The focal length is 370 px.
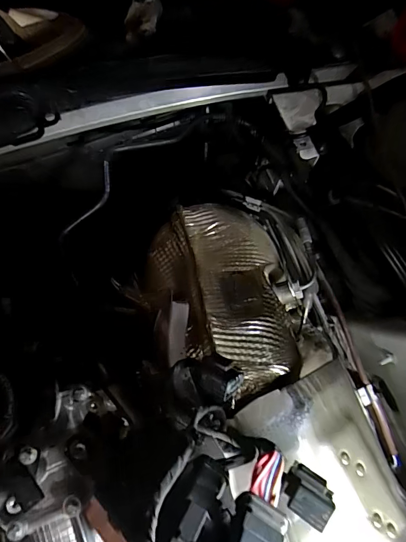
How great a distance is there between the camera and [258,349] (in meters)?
0.296

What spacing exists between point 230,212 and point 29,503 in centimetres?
31.4

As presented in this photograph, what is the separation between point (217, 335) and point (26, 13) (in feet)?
1.335

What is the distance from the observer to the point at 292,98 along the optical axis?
17.29 inches

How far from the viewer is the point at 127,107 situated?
43.1 centimetres

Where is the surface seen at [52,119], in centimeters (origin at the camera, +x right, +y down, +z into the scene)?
(-16.0, -16.1, 39.4)

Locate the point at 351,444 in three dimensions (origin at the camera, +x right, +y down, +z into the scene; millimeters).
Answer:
(109, 128, 273)

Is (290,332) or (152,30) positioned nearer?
(290,332)

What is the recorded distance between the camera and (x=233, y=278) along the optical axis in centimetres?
35.3

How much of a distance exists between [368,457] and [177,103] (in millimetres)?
403

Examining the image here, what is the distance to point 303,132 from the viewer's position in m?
0.421

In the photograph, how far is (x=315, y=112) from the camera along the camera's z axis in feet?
1.429

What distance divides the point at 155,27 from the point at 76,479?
51.0 centimetres

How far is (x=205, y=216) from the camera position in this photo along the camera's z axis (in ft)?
1.328

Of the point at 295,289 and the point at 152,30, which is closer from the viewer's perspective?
the point at 295,289

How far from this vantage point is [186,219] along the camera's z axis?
403 mm

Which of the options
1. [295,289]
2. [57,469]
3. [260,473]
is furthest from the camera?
[295,289]

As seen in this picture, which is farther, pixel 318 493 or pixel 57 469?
pixel 57 469

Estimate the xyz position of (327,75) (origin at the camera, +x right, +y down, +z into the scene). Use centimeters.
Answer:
(15.0, -23.6, 44.8)

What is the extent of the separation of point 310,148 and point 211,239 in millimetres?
161

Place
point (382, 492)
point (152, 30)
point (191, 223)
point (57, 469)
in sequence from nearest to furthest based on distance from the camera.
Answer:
point (382, 492)
point (57, 469)
point (191, 223)
point (152, 30)

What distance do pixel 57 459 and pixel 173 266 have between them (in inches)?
8.01

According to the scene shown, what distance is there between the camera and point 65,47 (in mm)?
409
